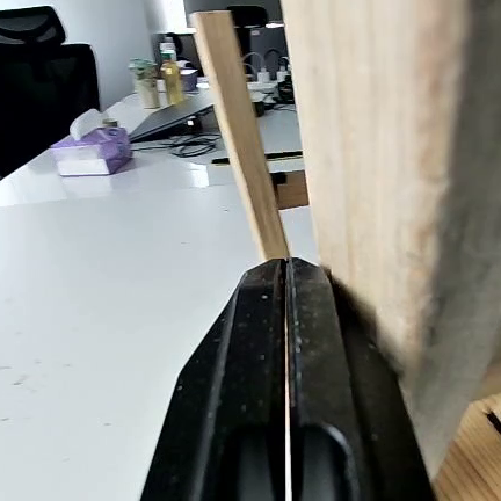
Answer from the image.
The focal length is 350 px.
[INFO] the purple tissue box width: 7.7 cm
[INFO] depth of the purple tissue box: 63.1 cm
